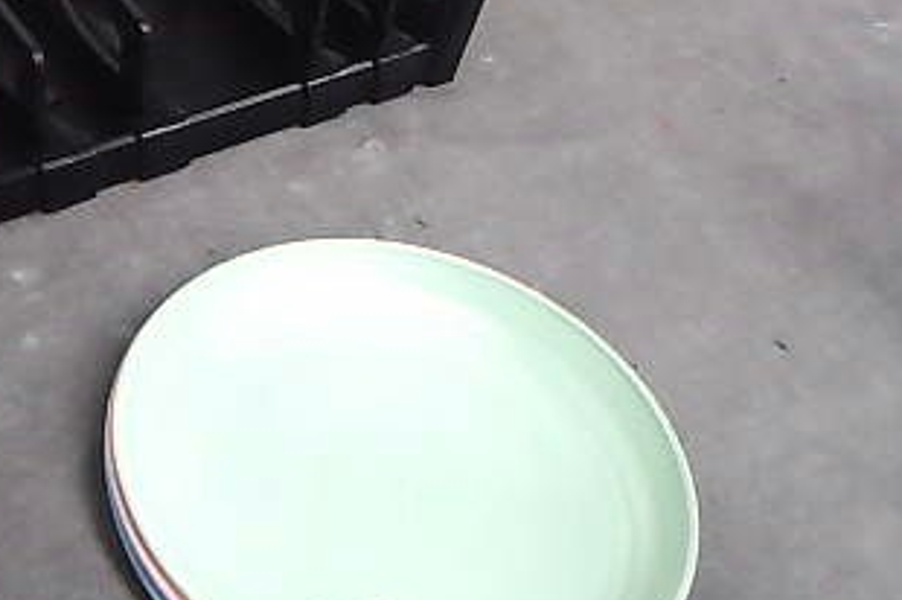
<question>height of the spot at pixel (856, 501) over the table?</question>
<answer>0.0 centimetres</answer>
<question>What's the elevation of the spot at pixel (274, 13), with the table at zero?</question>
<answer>2.3 centimetres</answer>
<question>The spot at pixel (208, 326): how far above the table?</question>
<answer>1.9 centimetres</answer>
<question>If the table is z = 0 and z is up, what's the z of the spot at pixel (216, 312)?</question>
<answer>2.1 centimetres</answer>
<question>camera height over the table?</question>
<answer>39.7 centimetres</answer>
